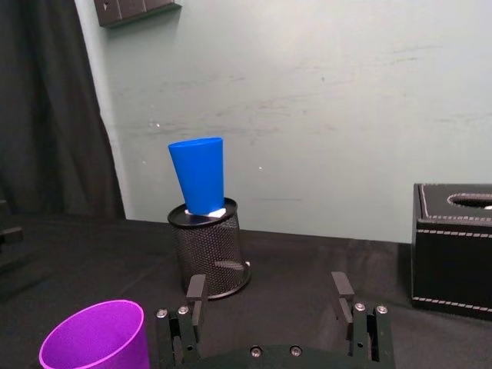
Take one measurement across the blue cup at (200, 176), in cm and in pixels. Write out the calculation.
Real span: about 5.2 cm
Edges: (178, 180), (224, 173)
Apparent span = sqrt((224 - 178)^2 + (180 - 173)^2) = 47 px
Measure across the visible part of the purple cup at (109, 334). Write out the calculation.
Real span: about 6.7 cm
Edges: (48, 334), (146, 334)
Apparent span = 146 - 48 = 98 px
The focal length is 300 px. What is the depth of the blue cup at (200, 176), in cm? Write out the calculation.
Depth = focal length * real span / apparent span = 300 * 5.2 / 47 = 33.2 cm
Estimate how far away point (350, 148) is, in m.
0.710
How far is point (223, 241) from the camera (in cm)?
33.3
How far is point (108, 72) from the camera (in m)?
0.941
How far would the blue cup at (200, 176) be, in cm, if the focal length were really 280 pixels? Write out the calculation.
Depth = focal length * real span / apparent span = 280 * 5.2 / 47 = 31.0 cm
